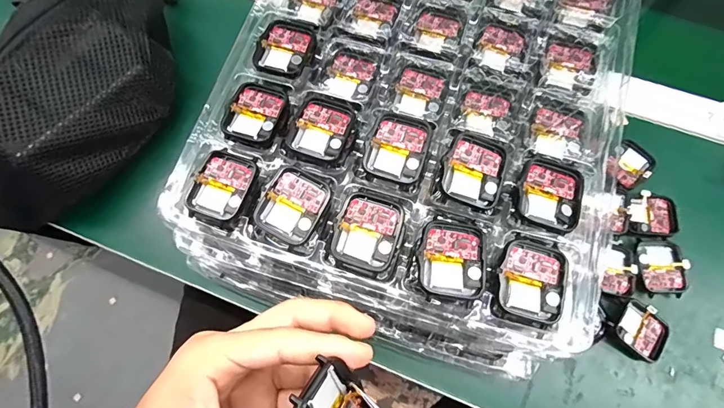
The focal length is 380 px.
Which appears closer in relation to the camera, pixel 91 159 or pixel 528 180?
pixel 528 180

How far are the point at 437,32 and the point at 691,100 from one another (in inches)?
10.80

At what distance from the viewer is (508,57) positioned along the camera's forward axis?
277 mm

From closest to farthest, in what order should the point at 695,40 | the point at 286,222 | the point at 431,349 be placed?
the point at 286,222
the point at 431,349
the point at 695,40

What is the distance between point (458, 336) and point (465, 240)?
0.260ft

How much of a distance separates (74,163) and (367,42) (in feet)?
0.857

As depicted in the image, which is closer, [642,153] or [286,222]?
[286,222]

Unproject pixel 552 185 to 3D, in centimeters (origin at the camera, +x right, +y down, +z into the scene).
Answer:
(11.8, -1.1, 23.4)

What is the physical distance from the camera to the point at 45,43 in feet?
0.980

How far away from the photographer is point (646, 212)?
1.071 ft

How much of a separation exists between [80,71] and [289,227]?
23.5 cm

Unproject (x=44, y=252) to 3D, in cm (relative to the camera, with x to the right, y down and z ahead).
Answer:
(-89.6, 13.7, 107.0)

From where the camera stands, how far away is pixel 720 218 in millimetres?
335

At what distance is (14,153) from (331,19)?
0.853 ft

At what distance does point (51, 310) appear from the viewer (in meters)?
1.009

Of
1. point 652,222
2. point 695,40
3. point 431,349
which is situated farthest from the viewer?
point 695,40

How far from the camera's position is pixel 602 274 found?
311mm

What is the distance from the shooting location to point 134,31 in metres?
0.332

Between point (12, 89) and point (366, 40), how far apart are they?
0.885 ft

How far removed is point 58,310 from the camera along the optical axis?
1009mm

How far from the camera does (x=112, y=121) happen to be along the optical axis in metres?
0.327

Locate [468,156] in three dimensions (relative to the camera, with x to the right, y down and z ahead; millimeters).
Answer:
(66, -29, 235)
